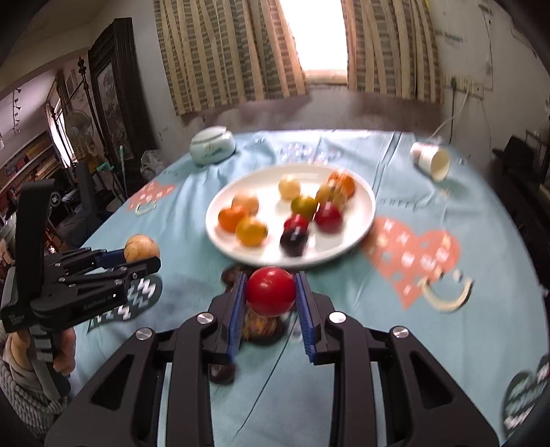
Compare the depth of the tan fruit seen at (x=141, y=248) and the surface at (x=221, y=291); which is closer to the camera?
Answer: tan fruit seen at (x=141, y=248)
distance camera the surface at (x=274, y=147)
Answer in inches.
Answer: 21.5
How far are the red round fruit seen at (x=271, y=291) and the tan fruit seen at (x=141, y=248) from each other, in inches?
Answer: 5.9
Does the plate seen at (x=361, y=206) or the red round fruit seen at (x=271, y=291) sit farther from the camera?
Answer: plate
